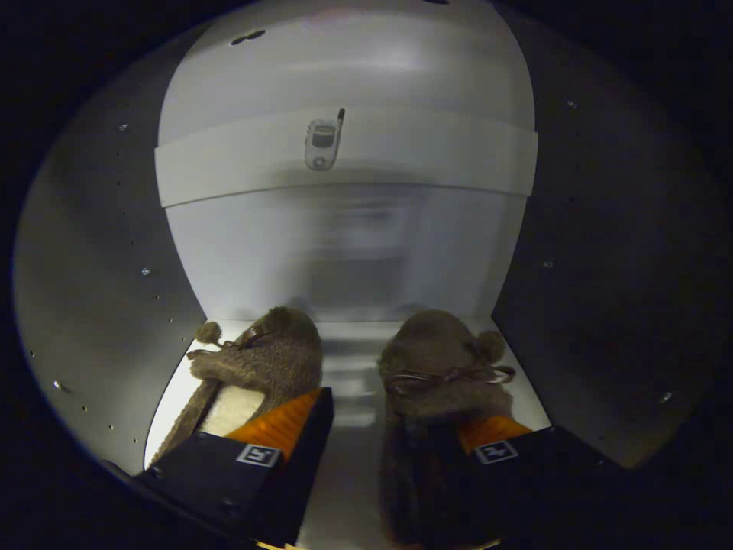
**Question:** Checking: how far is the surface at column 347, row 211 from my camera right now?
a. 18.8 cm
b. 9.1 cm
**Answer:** a.

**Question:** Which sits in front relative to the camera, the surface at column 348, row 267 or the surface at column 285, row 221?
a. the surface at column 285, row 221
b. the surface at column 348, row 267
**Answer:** a.

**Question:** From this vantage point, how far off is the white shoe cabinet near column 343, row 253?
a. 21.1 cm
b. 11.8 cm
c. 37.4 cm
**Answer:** a.

